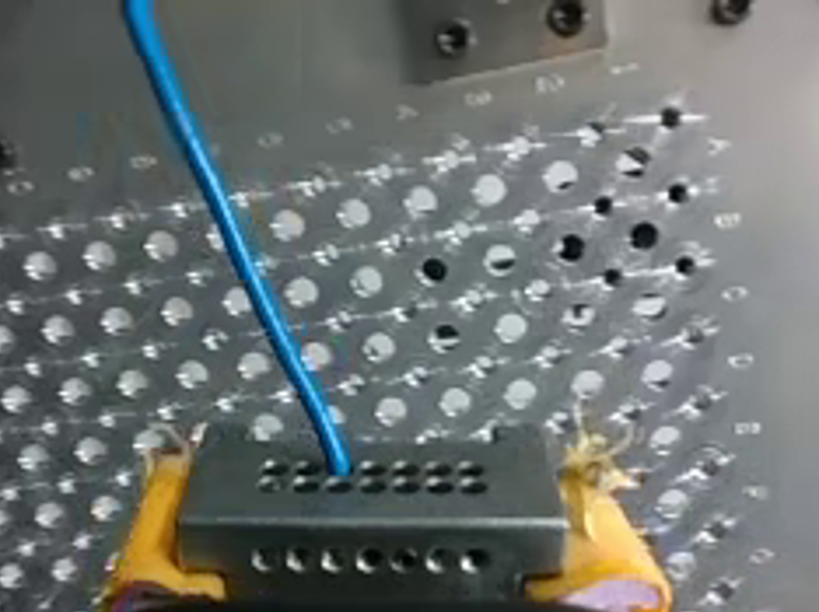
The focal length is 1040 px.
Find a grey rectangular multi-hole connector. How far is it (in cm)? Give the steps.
Location: (435, 526)
Endpoints: (183, 514), (561, 514)
Apparent size = 561 − 183 = 378 px
True size ≈ 4.1 cm
Distance from the camera = focal length × true size ÷ apparent size = 1040 × 4.1 ÷ 378 = 11.3 cm
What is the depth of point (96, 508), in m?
0.348
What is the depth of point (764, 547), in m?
0.317
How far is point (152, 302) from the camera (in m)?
0.324
